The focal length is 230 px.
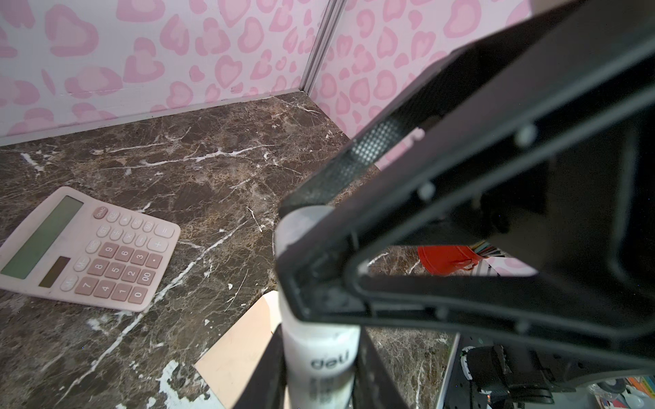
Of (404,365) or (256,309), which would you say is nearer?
(256,309)

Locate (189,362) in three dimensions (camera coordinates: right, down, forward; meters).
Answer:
(-0.159, 0.184, 0.283)

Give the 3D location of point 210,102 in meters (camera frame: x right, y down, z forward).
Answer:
(-0.265, -0.232, 0.561)

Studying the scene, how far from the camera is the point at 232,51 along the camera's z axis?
517mm

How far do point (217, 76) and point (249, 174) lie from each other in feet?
0.810

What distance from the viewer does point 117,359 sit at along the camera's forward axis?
259 millimetres

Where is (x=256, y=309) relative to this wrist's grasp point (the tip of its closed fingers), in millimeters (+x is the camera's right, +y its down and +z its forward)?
(-91, 96, 245)

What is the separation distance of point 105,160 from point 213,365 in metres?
0.343

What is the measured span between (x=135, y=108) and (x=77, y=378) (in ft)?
1.395

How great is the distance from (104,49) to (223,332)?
44.8 cm

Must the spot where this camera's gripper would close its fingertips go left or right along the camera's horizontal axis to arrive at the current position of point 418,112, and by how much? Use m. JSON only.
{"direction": "right", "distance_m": 0.033}

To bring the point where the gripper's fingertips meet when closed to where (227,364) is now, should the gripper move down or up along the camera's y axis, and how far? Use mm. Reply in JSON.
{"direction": "down", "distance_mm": 142}

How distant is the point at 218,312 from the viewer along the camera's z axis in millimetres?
324

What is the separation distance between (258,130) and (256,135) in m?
0.016

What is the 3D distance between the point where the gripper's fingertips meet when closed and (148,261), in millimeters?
313

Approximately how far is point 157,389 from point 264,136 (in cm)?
46.0

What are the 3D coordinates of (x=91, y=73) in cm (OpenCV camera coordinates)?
(-36.7, -19.9, 37.0)

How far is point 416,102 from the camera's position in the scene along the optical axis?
0.240ft

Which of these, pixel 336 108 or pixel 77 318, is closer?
pixel 77 318

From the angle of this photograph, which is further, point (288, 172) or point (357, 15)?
point (357, 15)

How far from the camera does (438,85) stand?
7.4 centimetres

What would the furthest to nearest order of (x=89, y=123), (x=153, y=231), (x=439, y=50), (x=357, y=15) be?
(x=357, y=15)
(x=439, y=50)
(x=89, y=123)
(x=153, y=231)

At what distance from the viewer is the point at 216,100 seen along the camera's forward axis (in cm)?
57.9

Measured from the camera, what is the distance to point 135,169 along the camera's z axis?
38.4cm

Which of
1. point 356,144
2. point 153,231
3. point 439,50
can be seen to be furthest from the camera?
point 439,50

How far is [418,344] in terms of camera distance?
16.82 inches

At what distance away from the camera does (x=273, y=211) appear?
45.0 cm
